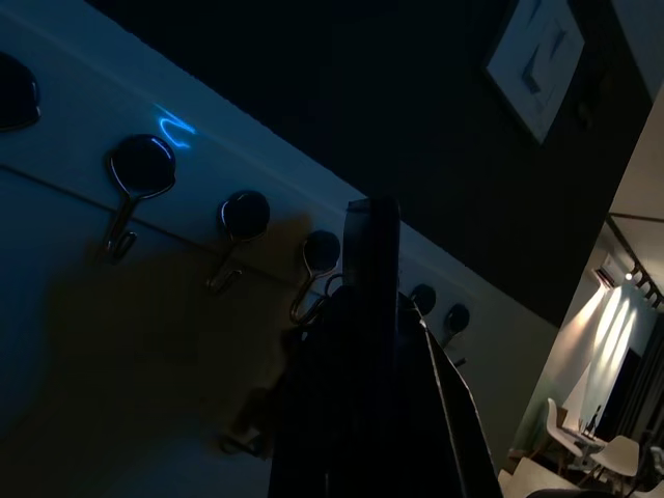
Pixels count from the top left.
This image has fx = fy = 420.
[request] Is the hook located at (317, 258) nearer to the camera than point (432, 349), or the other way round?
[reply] Point (432, 349).
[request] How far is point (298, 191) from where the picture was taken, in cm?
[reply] 18.3 centimeters.
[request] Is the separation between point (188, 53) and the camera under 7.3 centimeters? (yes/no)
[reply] No.
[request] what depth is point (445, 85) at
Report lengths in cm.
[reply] 23.4 centimeters.
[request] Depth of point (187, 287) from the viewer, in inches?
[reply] 6.3 inches.
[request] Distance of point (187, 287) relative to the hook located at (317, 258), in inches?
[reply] 2.4 inches.
